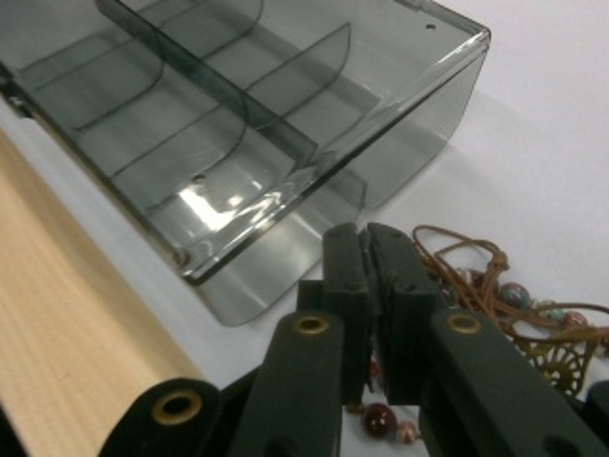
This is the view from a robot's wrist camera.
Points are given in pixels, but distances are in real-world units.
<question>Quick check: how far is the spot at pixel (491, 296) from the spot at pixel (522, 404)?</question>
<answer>Approximately 6.9 centimetres.</answer>
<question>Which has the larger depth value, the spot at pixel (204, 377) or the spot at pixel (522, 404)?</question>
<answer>The spot at pixel (204, 377).</answer>
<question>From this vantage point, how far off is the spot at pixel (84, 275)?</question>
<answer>Approximately 16.9 centimetres.</answer>
